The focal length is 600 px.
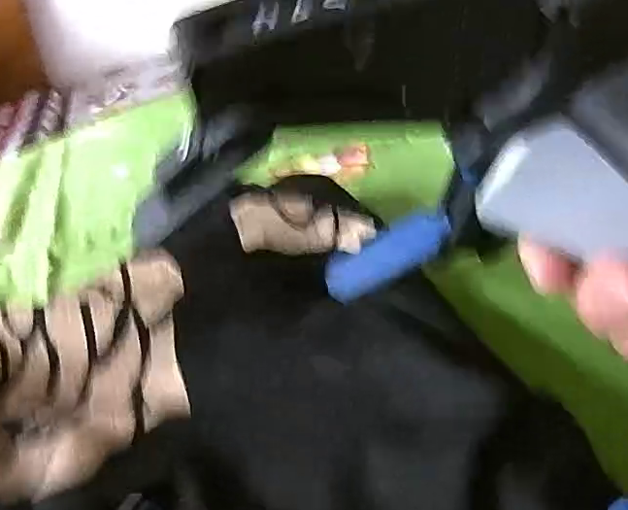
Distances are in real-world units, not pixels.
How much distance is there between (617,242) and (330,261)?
142 mm

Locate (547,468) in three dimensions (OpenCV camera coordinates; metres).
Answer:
(0.064, 0.058, 0.149)

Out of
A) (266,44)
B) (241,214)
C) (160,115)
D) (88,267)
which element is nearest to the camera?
(266,44)

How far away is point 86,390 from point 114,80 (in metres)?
1.404

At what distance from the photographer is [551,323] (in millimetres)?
230

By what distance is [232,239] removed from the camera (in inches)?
10.28

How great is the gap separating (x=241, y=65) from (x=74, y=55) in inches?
62.49

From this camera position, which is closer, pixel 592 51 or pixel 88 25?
pixel 592 51

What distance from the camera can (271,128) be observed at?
5.36 inches

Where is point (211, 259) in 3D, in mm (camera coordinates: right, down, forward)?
(-43, 1, 251)

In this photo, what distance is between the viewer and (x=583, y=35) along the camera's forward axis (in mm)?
119

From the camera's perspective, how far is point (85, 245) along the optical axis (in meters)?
0.354

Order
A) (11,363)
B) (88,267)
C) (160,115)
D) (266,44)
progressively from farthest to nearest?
(160,115) → (88,267) → (11,363) → (266,44)

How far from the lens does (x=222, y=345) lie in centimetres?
21.3

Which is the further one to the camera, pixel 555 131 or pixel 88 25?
pixel 88 25

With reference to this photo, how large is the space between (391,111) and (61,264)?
10.42 inches

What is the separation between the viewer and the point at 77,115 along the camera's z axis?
1280 millimetres

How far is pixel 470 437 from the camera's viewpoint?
159mm

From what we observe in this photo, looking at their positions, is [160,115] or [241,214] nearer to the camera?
[241,214]

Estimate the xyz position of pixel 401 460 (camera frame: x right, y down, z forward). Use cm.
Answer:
(2.4, 5.7, 15.9)

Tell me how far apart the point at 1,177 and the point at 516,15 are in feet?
1.661

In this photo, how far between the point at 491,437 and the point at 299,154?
0.269 metres

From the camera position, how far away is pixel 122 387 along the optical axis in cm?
20.5
